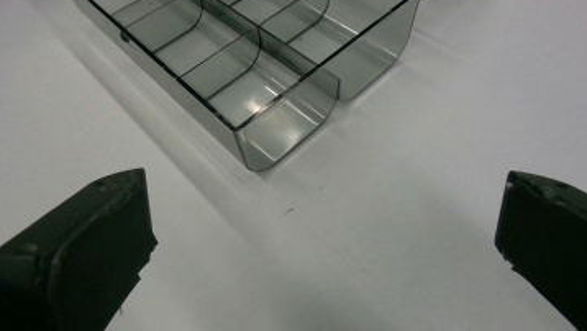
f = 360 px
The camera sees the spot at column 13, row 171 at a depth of 19.2 cm.
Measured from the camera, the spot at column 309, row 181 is 17.6 cm away.
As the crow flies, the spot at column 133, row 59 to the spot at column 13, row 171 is 9.4 cm.
